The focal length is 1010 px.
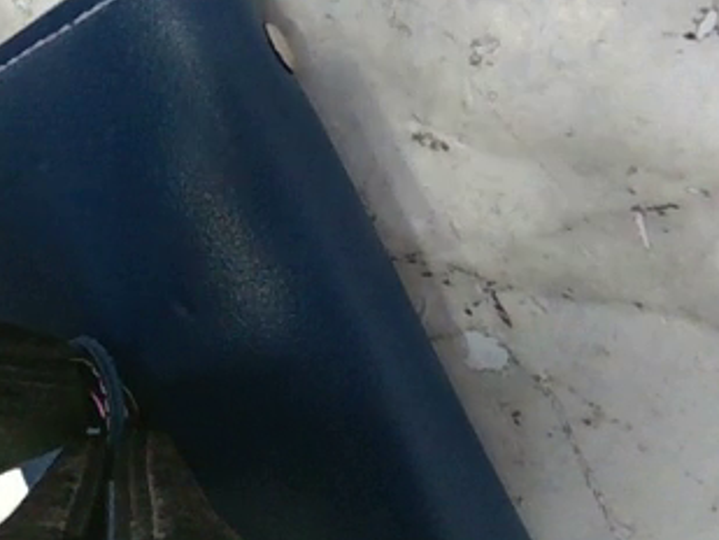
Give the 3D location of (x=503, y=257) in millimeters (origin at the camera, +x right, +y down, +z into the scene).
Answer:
(16, -1, 124)

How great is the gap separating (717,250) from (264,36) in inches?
2.17

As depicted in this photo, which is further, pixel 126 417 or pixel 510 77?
pixel 126 417

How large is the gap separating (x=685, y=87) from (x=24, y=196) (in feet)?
0.272

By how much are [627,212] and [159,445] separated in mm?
64

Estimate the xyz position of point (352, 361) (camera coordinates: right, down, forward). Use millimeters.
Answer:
(-1, 11, 123)

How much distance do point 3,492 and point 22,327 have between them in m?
0.089

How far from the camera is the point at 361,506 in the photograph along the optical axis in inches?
5.06

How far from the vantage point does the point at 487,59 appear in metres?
0.116

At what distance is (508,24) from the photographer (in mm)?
113

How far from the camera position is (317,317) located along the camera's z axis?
12.3 centimetres

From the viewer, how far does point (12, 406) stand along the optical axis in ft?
0.403

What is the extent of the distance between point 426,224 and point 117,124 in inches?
1.58

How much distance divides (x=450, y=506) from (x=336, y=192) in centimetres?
4.1

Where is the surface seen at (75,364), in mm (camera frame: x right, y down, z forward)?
(-39, 13, 135)

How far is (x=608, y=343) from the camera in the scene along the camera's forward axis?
0.122m

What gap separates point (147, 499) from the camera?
0.362 ft

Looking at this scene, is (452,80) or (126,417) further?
(126,417)

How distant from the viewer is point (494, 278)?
12.6cm

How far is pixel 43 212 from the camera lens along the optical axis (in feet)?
0.443
